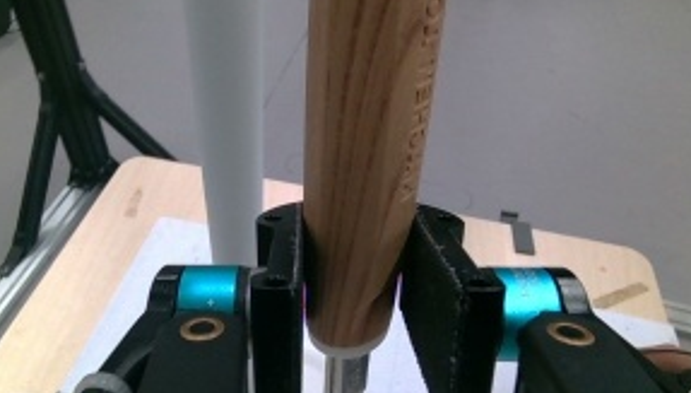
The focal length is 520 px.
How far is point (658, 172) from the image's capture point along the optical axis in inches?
66.27

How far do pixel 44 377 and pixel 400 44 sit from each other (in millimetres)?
442

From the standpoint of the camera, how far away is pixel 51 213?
127.2 cm

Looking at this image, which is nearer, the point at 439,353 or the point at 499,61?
the point at 439,353

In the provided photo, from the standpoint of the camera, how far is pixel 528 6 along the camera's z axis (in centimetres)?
240.9

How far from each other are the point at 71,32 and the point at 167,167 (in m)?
0.721

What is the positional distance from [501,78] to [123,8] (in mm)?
1469

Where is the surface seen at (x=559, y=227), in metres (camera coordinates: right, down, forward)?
(0.582, 0.087, 1.469)

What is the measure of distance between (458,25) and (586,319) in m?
2.310

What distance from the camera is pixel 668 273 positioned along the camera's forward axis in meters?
1.395

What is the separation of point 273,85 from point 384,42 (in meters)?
1.700

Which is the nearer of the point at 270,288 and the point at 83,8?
the point at 270,288

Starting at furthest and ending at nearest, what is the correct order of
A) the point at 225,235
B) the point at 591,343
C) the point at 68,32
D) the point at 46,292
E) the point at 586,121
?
the point at 586,121 → the point at 68,32 → the point at 46,292 → the point at 225,235 → the point at 591,343

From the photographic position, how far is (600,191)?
1594 mm

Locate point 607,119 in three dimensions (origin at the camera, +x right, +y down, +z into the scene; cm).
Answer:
(88.6, -25.9, 185.5)

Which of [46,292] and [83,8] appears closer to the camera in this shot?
[46,292]

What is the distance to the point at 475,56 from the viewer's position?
2.057 meters

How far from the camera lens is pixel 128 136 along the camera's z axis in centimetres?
122.9

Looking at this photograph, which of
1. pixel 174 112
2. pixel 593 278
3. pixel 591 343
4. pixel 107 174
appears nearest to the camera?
pixel 591 343

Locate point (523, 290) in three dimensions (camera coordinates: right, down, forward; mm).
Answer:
(27, 14, 81)

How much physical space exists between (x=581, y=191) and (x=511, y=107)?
41.4 centimetres

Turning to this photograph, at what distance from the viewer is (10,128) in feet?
4.887

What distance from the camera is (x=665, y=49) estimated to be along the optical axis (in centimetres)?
225.5
